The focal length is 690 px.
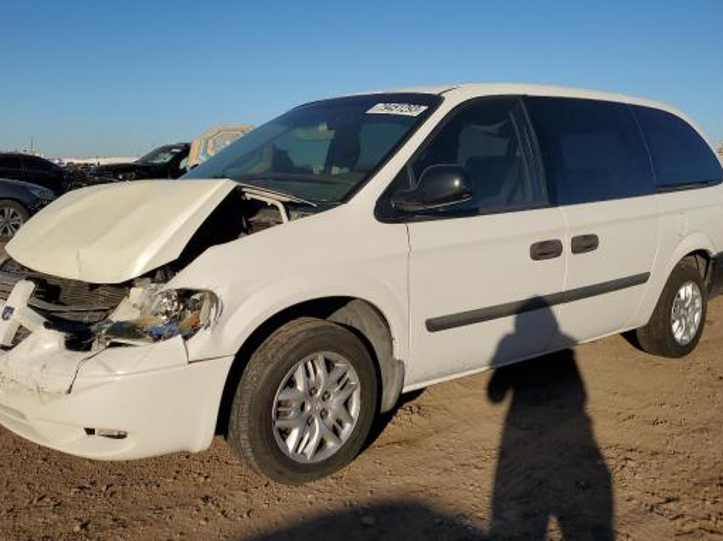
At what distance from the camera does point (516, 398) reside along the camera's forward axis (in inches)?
166

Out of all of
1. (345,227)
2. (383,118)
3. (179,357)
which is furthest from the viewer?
(383,118)

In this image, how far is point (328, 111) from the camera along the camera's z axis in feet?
13.8

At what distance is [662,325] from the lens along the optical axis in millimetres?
4856

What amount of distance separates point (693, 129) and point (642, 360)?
1766mm

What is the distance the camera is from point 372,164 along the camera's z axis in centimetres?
344

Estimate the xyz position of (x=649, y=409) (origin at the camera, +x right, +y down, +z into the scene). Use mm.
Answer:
(1729, 838, 4126)

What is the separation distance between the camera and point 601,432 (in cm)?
377

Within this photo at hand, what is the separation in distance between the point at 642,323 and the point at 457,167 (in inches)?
90.5

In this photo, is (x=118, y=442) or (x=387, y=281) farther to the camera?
(x=387, y=281)

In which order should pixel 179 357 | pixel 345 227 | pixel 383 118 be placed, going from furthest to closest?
pixel 383 118
pixel 345 227
pixel 179 357

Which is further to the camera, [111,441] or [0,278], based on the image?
[0,278]

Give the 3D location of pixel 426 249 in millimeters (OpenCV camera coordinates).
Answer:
(308, -98, 3289)

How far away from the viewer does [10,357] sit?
2.76m

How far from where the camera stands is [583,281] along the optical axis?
13.3 ft

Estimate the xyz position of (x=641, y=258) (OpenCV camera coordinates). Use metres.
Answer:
(1.79, -0.08, 4.44)

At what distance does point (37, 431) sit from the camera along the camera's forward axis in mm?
2803

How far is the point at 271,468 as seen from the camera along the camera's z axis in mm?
2932

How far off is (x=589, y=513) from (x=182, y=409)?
5.78 feet

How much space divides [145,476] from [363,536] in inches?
45.1

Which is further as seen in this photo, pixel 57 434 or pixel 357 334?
pixel 357 334

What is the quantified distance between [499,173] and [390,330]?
1123 millimetres

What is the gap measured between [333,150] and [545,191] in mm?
1200
